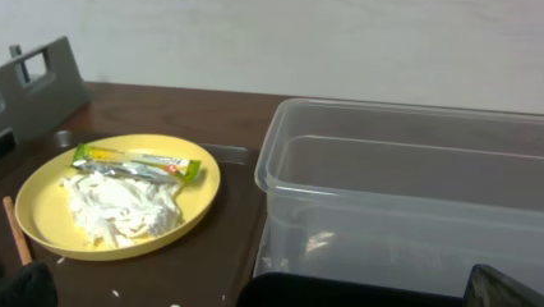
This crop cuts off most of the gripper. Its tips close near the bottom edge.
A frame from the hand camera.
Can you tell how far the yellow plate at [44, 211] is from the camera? About 38.3 centimeters.
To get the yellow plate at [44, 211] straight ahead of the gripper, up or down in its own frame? Down.
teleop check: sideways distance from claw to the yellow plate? Left: 19.7 centimeters.
